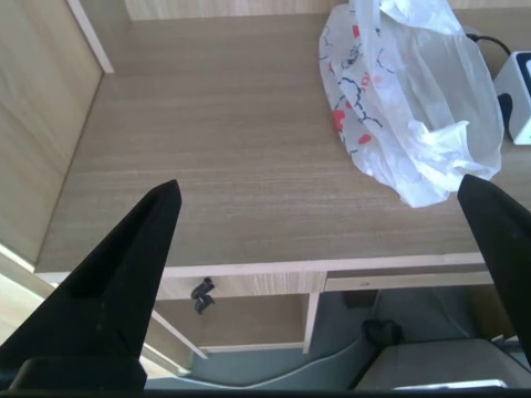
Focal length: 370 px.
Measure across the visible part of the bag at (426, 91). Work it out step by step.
Physical size ≈ 20.7 cm
Edges: (334, 118), (489, 74)
Apparent size = √((489 − 334)² + (118 − 74)²) = 161 px
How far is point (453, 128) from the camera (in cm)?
33.0
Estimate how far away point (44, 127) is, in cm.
41.1
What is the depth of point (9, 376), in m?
0.068
